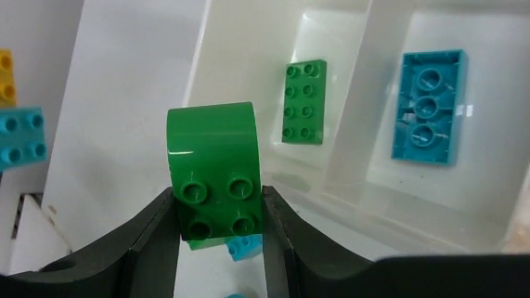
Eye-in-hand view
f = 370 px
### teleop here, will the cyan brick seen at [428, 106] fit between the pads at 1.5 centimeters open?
No

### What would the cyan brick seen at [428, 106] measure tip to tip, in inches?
My estimate is 2.5 inches.

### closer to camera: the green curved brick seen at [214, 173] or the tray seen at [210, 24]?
the green curved brick

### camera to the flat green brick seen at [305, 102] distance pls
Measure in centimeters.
Its depth is about 27.8 centimeters.

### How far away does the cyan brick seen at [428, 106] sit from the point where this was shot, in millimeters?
211 millimeters.

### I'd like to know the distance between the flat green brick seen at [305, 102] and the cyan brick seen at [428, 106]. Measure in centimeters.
approx 9.0 centimeters

